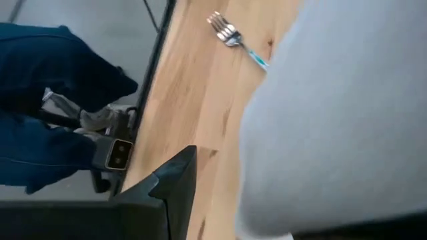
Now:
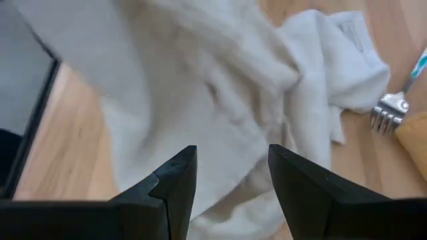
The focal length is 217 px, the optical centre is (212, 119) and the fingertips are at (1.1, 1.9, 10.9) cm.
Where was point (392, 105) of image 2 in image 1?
out of view
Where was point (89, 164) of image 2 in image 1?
[202, 85]
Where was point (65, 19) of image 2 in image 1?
out of view
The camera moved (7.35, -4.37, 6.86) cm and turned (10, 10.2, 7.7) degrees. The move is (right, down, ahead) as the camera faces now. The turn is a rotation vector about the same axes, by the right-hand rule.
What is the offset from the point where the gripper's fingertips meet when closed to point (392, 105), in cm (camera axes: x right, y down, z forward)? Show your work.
In image 1: out of view, so can't triangulate
Estimated depth ≈ 24.4 cm
Right of the camera ≈ 20.6 cm
Down from the camera ≈ -1.7 cm
From the fingertips = (right, down, depth) - fingertips = (20.6, -1.7, 24.4) - (1.1, 1.9, 10.9) = (19.5, -3.6, 13.5) cm
If I closed now, would that point be between the fingertips? no
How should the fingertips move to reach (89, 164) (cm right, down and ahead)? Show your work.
In image 1: (202, 85)
Lens distortion: small
Corrected for the turn = (202, 85) rotated by (-10, -10.2, -7.7) degrees = (161, 127)
Parallax in x = 161 - 89 = 72 px
Pixels from centre = 161 - 212 = -51 px
Depth = (focal length × move right - pixels from centre × move ahead) / parallax = (217 × 7.35 - (-51) × 6.86) / 72 = (1594.95 - (-349.86)) / 72 = 1944.81 / 72 = 27.0 cm
Right of the camera ≈ -15.6 cm
Down from the camera ≈ 5.6 cm
From the fingertips = (right, down, depth) - fingertips = (-15.6, 5.6, 27.0) - (1.1, 1.9, 10.9) = (-16.7, 3.7, 16.1) cm
If I closed now, would that point be between the fingertips? no
